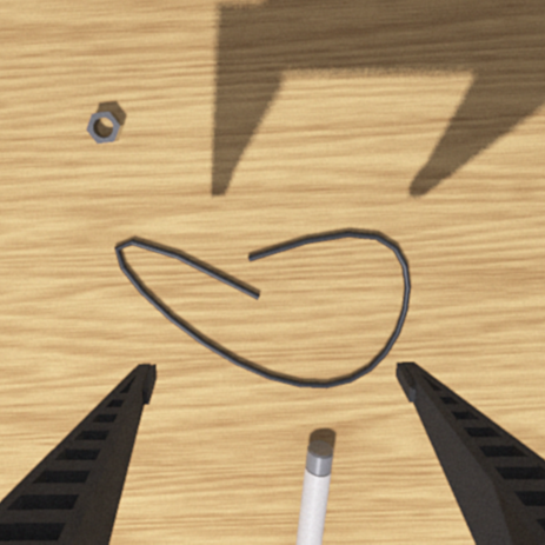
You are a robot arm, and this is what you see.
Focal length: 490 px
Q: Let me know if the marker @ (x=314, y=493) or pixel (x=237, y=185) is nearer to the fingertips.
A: pixel (x=237, y=185)
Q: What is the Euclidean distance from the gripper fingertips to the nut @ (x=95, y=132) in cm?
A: roughly 12.4 cm
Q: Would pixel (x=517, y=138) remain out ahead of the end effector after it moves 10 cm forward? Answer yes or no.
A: no
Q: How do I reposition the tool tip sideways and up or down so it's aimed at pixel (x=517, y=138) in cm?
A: right: 10.9 cm, up: 6.7 cm
